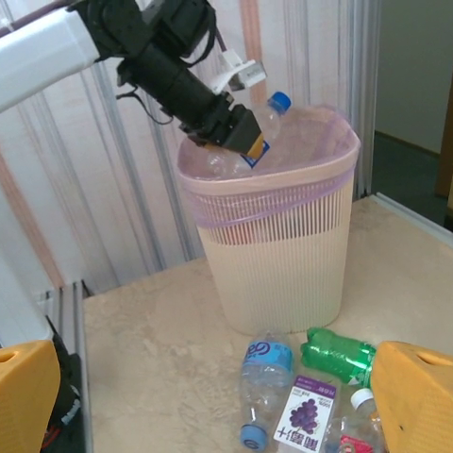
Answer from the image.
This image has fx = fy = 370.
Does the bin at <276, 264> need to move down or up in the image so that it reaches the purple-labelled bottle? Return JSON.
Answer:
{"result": "down"}
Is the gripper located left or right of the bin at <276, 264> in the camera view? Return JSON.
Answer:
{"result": "left"}
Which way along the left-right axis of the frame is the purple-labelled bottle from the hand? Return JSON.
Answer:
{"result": "right"}
